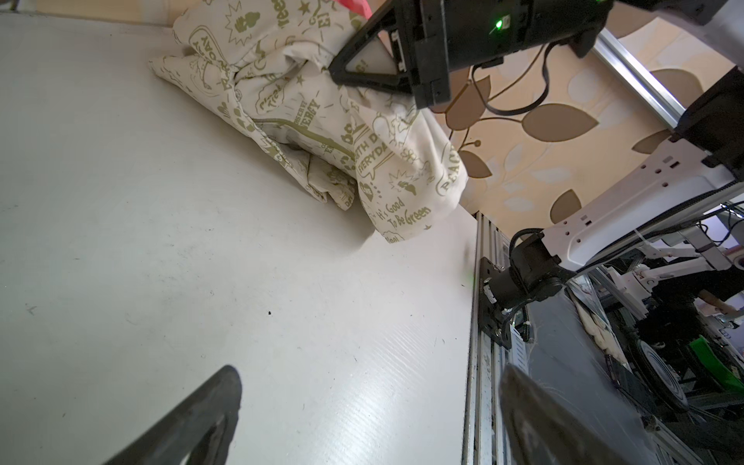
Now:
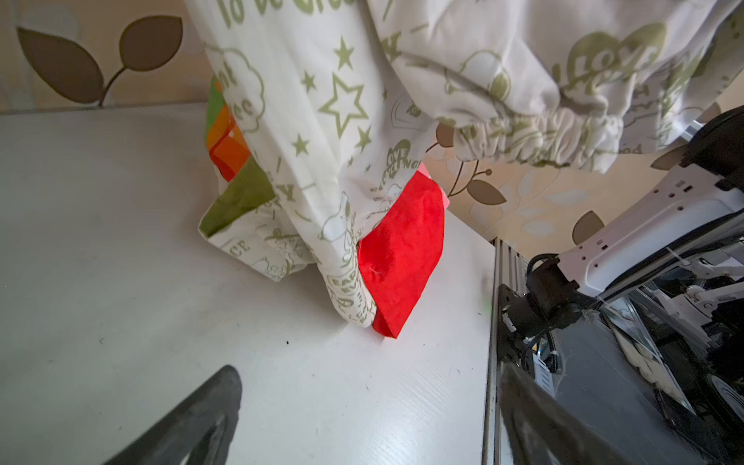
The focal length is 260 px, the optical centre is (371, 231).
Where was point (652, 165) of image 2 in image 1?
[634, 148]
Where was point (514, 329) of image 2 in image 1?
[494, 301]
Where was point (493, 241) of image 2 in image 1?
[475, 214]
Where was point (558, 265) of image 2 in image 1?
[542, 240]
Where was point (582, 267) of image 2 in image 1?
[566, 242]
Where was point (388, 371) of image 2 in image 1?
[376, 342]
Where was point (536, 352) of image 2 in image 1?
[512, 323]
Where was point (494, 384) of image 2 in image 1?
[475, 353]
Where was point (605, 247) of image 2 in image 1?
[588, 222]
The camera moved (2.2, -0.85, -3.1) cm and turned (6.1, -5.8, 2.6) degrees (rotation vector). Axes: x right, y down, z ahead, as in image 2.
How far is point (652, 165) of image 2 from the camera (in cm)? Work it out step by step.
Same point in image 1: (634, 148)
Lens distortion: small
With the camera's turn undone = (634, 148) rotated by (-6.1, 5.8, -2.6) degrees = (679, 157)
Parallax in x = 679 − 652 = 27 px
Pixels from centre = 679 − 371 = 308 px
Depth = (focal length × move right − pixels from centre × move ahead) ÷ parallax = (260 × 2.2 − 308 × (-3.1)) ÷ 27 = (572 − (-954.8)) ÷ 27 = 1526.8 ÷ 27 = 56.5 cm
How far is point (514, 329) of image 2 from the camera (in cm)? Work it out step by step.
Same point in image 1: (494, 301)
Lens distortion: small
With the camera's turn undone = (494, 301) rotated by (-6.1, 5.8, -2.6) degrees = (537, 330)
Parallax in x = 537 − 514 = 23 px
Pixels from centre = 537 − 371 = 166 px
Depth = (focal length × move right − pixels from centre × move ahead) ÷ parallax = (260 × 2.2 − 166 × (-3.1)) ÷ 23 = (572 − (-514.6)) ÷ 23 = 1086.6 ÷ 23 = 47.2 cm
